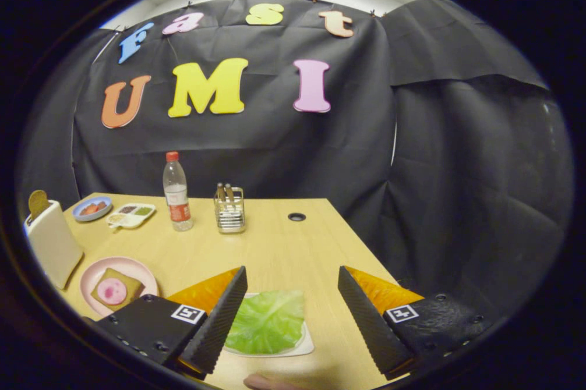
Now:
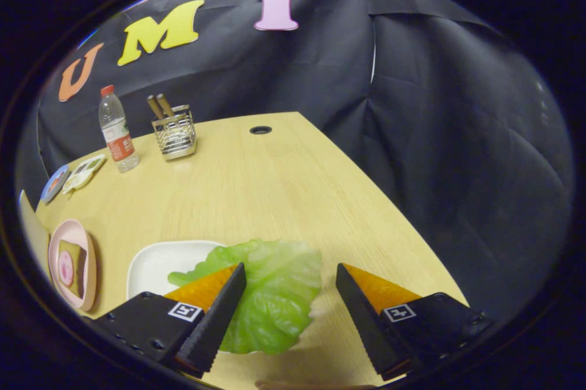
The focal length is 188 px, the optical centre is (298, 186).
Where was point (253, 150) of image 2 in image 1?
[291, 236]
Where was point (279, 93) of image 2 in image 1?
[311, 177]
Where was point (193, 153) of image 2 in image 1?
[243, 231]
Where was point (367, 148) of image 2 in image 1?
[385, 226]
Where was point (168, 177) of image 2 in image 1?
[223, 247]
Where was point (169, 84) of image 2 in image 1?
[217, 153]
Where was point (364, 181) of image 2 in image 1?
[376, 263]
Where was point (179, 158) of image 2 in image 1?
[231, 233]
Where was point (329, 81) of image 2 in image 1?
[355, 165]
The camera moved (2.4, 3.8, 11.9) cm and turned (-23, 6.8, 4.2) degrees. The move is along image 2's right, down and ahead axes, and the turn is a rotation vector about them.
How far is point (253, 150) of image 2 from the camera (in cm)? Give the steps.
Same point in image 1: (291, 236)
Lens distortion: too large to triangulate
Estimated depth ~ 38.7 cm
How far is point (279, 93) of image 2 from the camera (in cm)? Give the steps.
Same point in image 1: (311, 177)
Lens distortion: too large to triangulate
Estimated depth ~ 66.3 cm
